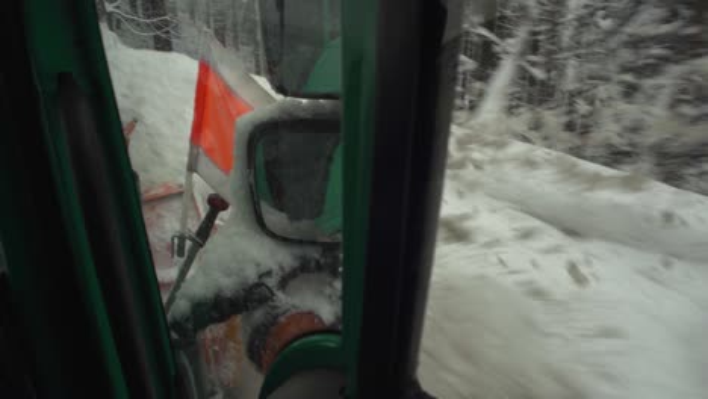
### So how far away from us is the mirror housing seen at (x=297, y=179) in this picture?
A. 9 feet
B. 5 feet
B

### Does a 0.38 feet opening suffice to grasp the mirror housing seen at (x=297, y=179) across its width?
A. No
B. Yes
A

